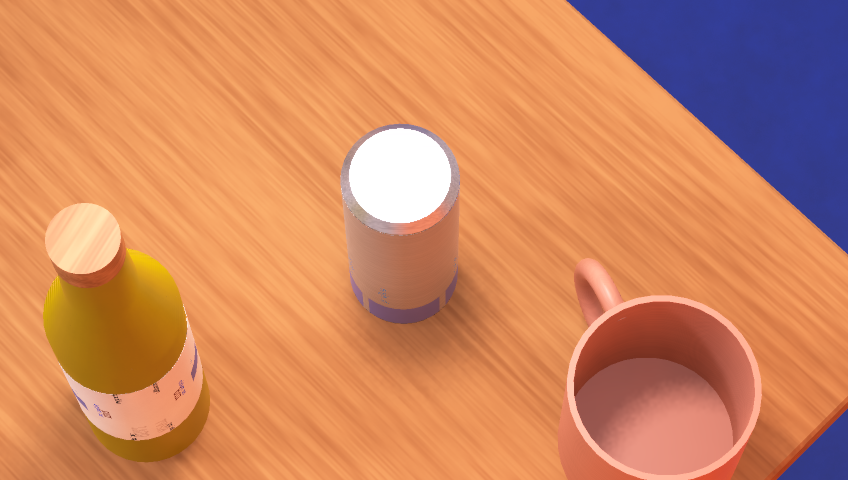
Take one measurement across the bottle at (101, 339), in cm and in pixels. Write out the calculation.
Real span: about 5.8 cm
Edges: (58, 361), (181, 301)
Span in pixels = sqrt((181 - 58)^2 + (361 - 301)^2) = 137 px
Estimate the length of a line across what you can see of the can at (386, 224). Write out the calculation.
Real span: about 5.1 cm
Edges: (345, 224), (458, 224)
Span in pixels = 458 - 345 = 113 px
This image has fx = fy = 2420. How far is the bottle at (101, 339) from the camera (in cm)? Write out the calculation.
Depth = focal length * real span / span in pixels = 2420 * 5.8 / 137 = 102.5 cm
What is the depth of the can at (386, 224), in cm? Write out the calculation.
Depth = focal length * real span / span in pixels = 2420 * 5.1 / 113 = 109.2 cm
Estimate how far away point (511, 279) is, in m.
1.196
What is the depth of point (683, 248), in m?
1.201
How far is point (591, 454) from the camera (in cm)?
108.2
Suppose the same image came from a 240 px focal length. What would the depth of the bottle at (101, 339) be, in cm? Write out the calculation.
Depth = focal length * real span / span in pixels = 240 * 5.8 / 137 = 10.2 cm
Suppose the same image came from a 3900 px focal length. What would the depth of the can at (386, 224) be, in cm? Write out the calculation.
Depth = focal length * real span / span in pixels = 3900 * 5.1 / 113 = 176.0 cm
